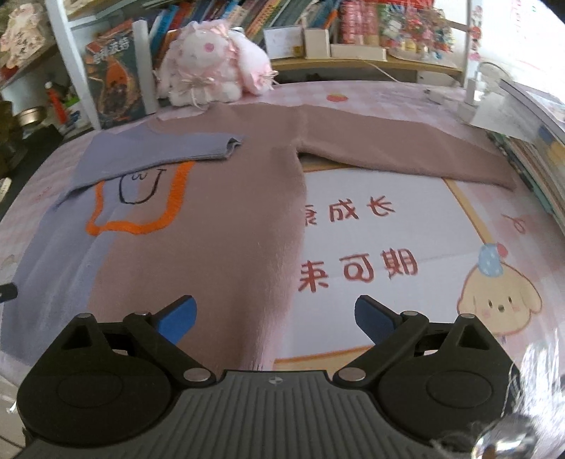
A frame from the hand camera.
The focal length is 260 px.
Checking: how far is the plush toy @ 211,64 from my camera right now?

about 38.7 centimeters

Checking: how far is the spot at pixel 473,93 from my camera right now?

about 29.2 centimeters

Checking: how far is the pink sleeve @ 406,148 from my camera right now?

about 27.5 centimeters

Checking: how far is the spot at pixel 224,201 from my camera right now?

about 24.5 centimeters

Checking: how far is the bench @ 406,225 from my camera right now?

about 21.2 centimeters

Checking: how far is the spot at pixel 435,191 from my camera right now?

about 23.4 centimeters

